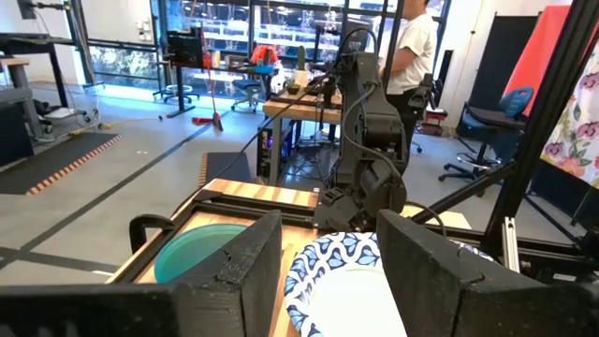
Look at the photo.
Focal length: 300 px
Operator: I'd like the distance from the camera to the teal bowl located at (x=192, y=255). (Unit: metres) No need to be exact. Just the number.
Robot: 0.33
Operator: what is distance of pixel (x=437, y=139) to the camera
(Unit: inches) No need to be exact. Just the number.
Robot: 193
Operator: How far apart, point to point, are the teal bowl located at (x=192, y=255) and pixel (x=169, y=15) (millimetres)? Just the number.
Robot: 5541
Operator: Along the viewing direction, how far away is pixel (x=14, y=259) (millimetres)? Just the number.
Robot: 1751
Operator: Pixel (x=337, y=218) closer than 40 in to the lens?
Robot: yes
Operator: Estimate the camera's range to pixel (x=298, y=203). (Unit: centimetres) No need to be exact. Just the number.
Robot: 86
